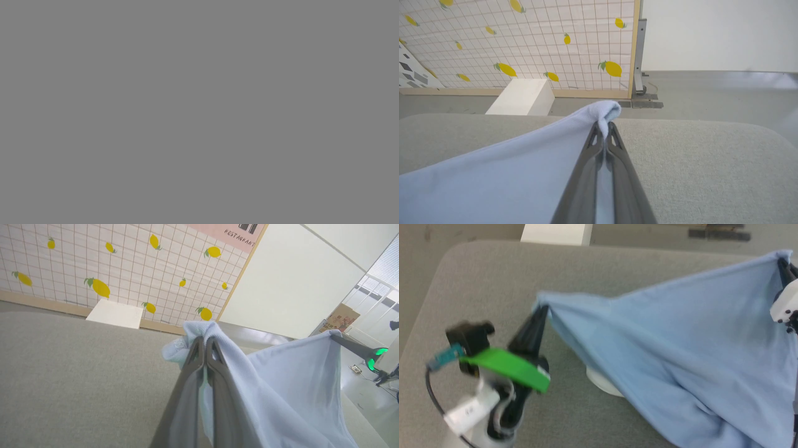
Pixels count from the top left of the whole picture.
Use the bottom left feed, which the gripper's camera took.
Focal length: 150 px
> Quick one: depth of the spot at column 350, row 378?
roughly 153.3 centimetres
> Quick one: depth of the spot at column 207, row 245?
roughly 73.1 centimetres
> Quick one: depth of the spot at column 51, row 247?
roughly 62.5 centimetres
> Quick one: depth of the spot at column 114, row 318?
roughly 73.7 centimetres
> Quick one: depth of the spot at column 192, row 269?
roughly 79.1 centimetres
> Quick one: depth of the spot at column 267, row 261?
roughly 101.2 centimetres
